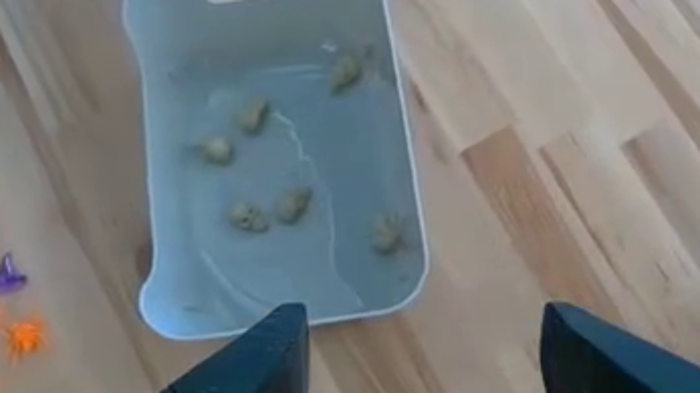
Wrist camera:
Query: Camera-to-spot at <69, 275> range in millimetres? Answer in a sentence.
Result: The spot at <69, 275> sits 395 millimetres from the camera.
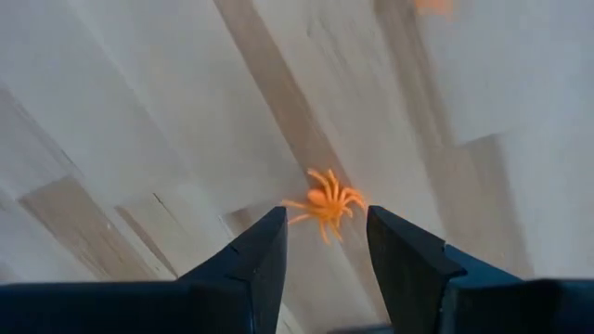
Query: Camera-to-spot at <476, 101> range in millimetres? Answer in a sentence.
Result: The spot at <476, 101> sits 100 millimetres from the camera.
